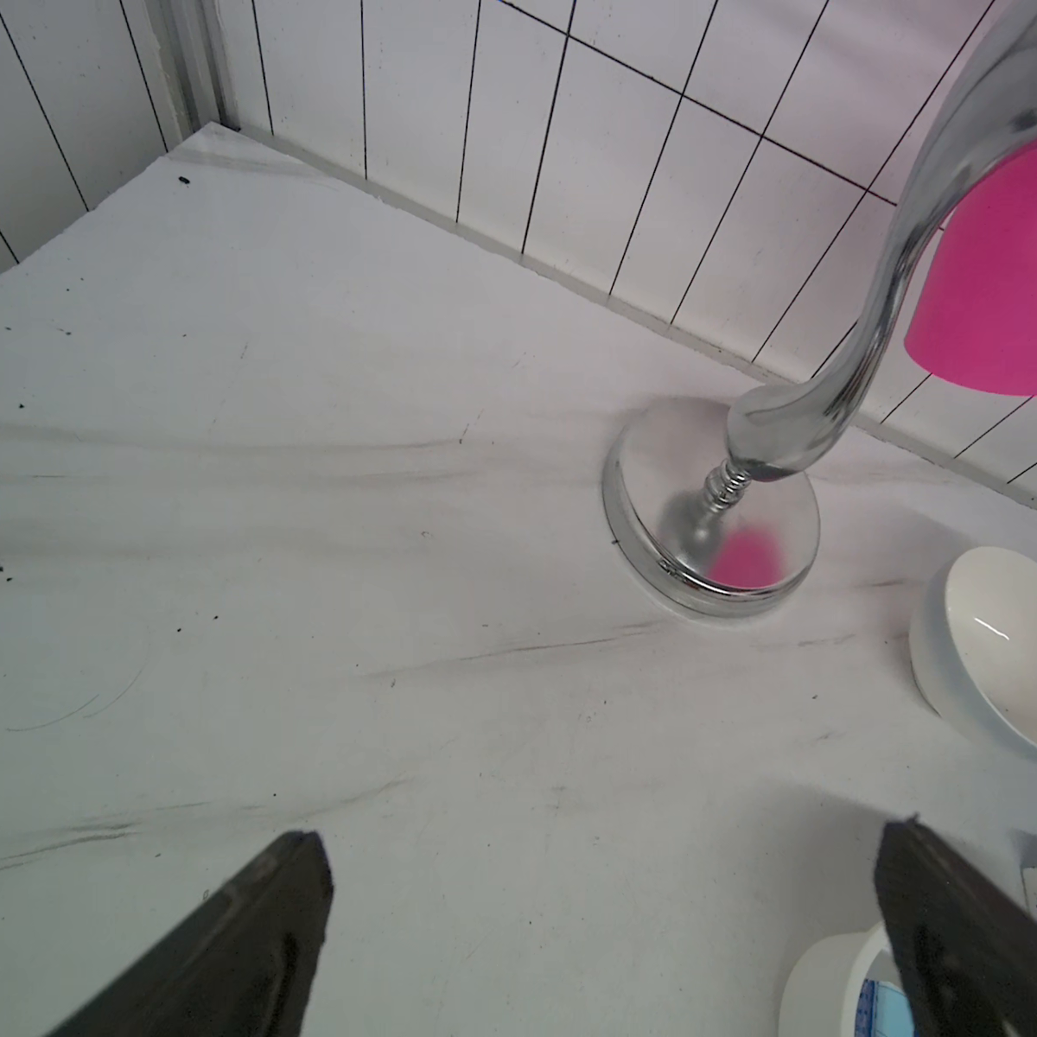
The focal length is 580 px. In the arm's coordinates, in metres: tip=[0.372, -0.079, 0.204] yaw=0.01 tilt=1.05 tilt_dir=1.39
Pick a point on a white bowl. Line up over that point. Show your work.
White bowl: pixel (1009, 653)
Where the gripper would land: (437, 877)
Gap right in the image ≈ 0.347 m
Gap up in the image ≈ 0.121 m
Image right, in the arm's axes = (cos(yaw), sin(yaw)) = (cos(0.01), sin(0.01)) = (1.000, 0.010)
Image up, in the arm's axes = (-sin(yaw), cos(yaw)) = (-0.010, 1.000)
Move = gap right · image right + gap up · image up = 0.347 · (1.000, 0.010) + 0.121 · (-0.010, 1.000) = (0.346, 0.124) m
Target = tip + move = (0.372, -0.079) + (0.346, 0.124) = (0.718, 0.045) m
Length of the move = √(0.346² + 0.124²) = 0.368 m
Lined up already (within 0.02 m)? 0.368 ≥ 0.02, so no
